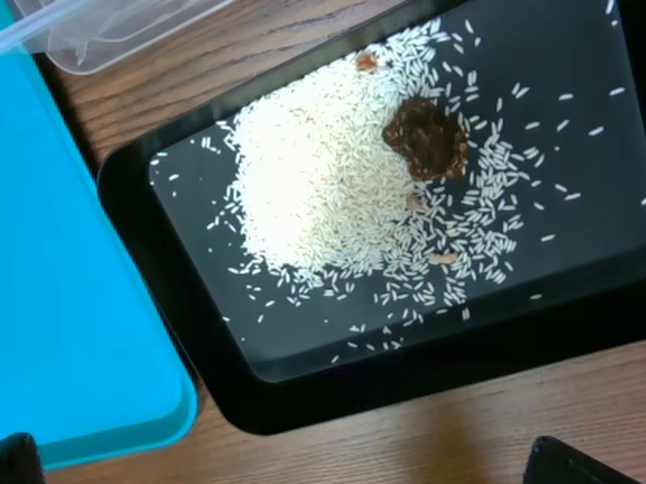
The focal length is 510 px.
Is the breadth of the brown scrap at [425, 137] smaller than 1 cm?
No
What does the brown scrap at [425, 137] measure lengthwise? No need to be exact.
My estimate is 5 cm.
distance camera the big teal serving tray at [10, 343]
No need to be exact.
Maybe 37 cm.
